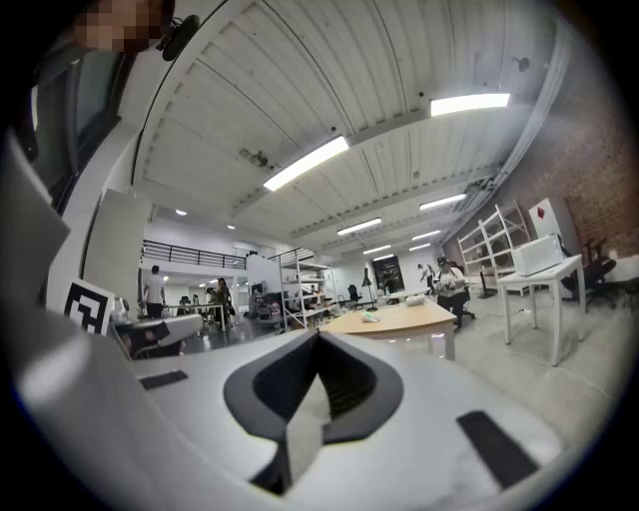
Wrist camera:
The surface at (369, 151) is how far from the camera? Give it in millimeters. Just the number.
2011

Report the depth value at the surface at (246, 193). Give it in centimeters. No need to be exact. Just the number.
255

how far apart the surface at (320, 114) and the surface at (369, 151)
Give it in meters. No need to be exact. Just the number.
0.99

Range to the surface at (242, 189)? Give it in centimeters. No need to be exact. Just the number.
243

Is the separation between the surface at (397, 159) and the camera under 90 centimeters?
No.

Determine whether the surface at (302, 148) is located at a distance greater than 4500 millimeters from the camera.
No.

